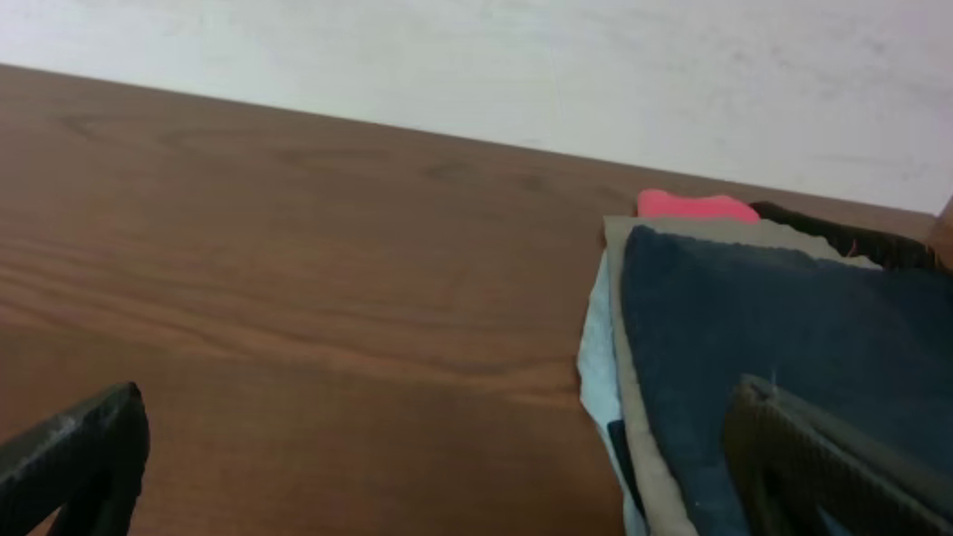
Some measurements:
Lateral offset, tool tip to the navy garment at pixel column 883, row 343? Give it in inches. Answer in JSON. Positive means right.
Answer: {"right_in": 11.0}
